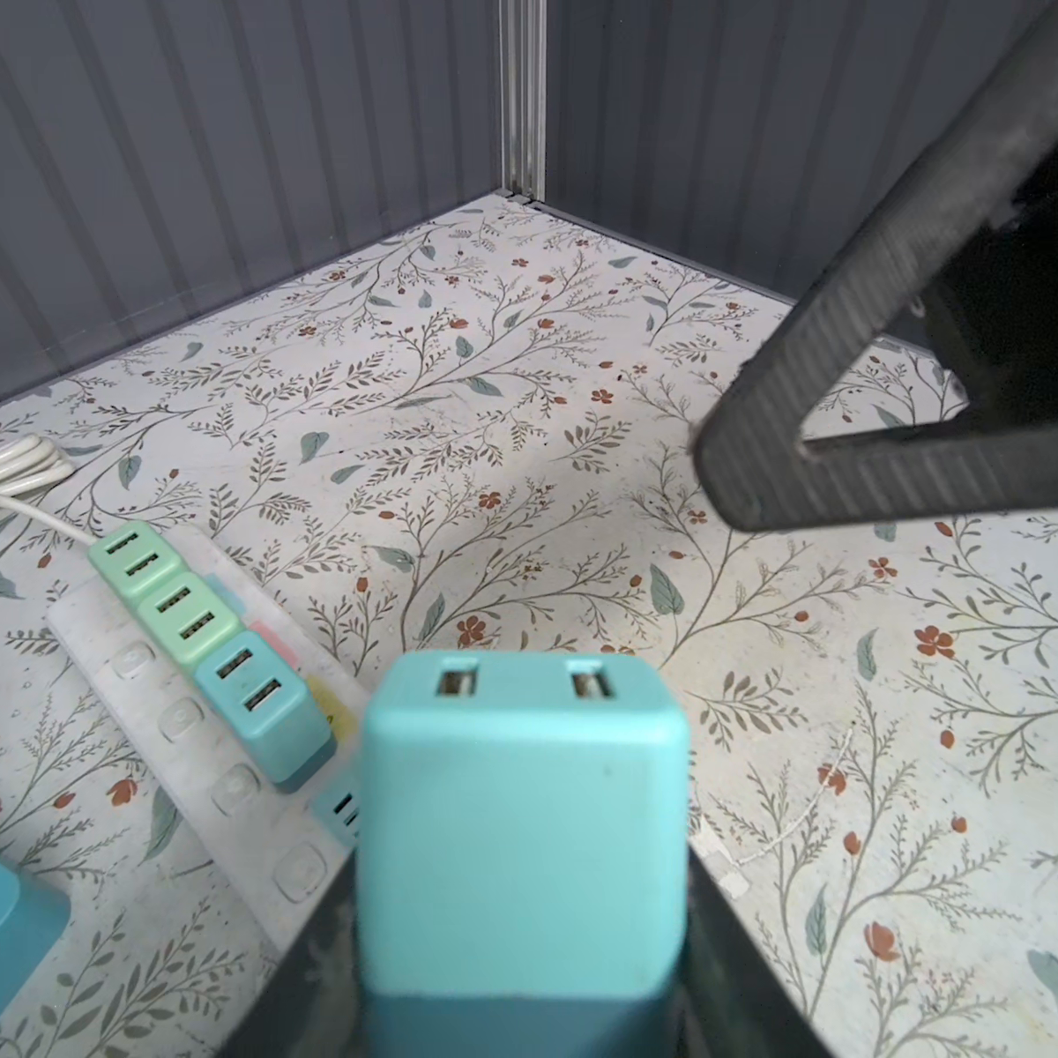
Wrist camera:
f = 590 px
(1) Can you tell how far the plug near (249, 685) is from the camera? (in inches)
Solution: 8.2 inches
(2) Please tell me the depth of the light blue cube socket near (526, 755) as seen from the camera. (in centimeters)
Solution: 6.8 centimeters
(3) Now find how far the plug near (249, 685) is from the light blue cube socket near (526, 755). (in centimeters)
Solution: 17.1 centimeters
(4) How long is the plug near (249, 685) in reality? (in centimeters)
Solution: 5.6 centimeters
